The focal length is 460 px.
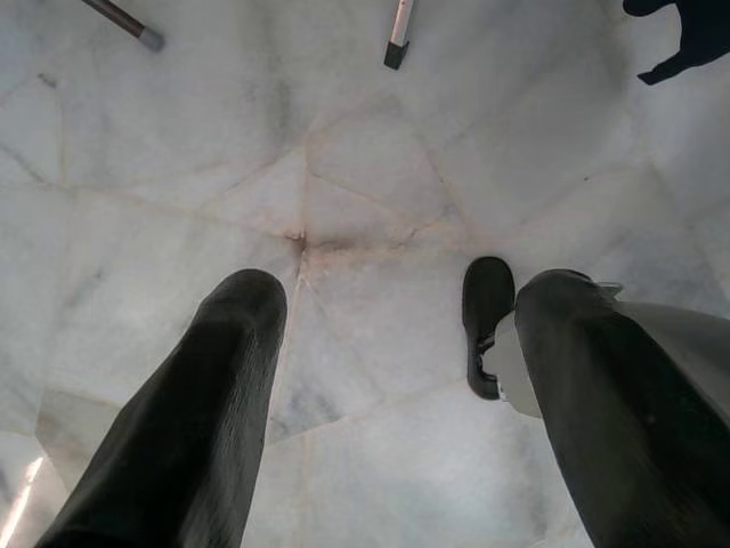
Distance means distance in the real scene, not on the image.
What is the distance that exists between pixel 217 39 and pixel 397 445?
2.042 ft

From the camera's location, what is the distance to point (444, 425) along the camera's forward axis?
64.5 cm

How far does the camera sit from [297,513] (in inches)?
26.48

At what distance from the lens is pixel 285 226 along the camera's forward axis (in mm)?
647

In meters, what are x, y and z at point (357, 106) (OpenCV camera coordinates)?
(-0.015, -0.229, 0.627)

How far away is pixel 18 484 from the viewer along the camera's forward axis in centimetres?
71.6

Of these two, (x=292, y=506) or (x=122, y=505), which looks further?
(x=292, y=506)

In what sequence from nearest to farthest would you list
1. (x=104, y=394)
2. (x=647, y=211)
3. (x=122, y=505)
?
(x=122, y=505) → (x=647, y=211) → (x=104, y=394)

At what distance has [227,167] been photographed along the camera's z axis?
2.131 ft

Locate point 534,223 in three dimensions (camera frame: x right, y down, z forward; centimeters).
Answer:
(22.1, -7.0, 61.6)

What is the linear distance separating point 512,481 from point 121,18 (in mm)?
815

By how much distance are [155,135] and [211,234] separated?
164 mm

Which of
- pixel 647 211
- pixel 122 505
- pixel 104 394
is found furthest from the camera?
pixel 104 394

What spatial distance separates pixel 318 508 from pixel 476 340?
33.6cm

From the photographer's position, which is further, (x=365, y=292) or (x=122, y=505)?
(x=365, y=292)

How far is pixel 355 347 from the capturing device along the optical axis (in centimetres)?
64.9

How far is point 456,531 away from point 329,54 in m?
0.69

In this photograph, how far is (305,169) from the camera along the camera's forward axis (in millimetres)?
639

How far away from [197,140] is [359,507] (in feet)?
1.88

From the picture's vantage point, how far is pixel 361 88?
24.59 inches

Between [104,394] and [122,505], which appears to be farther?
[104,394]

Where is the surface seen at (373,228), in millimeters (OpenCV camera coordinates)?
(7, -64, 636)

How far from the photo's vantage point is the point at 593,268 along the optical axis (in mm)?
615
